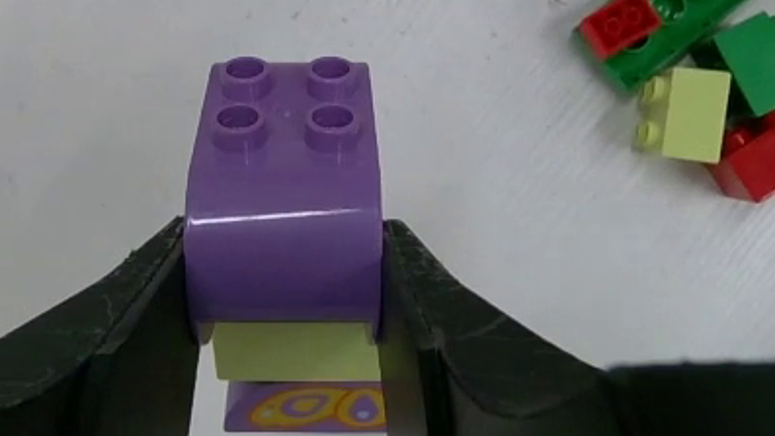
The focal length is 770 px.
Operator: To touch the purple brick at [282, 200] and then the yellow-green brick at [682, 100], should the gripper travel to the left or right?
Robot: Right
Operator: If a lamp at the camera lit two equally pale objects, which would get more light, the purple brick at [282, 200] or the yellow-green brick at [682, 100]?
Robot: The purple brick
Operator: If this photo were printed on thin paper and viewed through the back against a light, would the purple brick at [282, 200] appear to the right or left of the yellow-green brick at [682, 100]?
Robot: Right
Operator: Reading the photo as a north-up map, which of the yellow-green brick at [682, 100] or the purple brick at [282, 200] would you reach first when walking in from its southern edge?
Robot: The purple brick
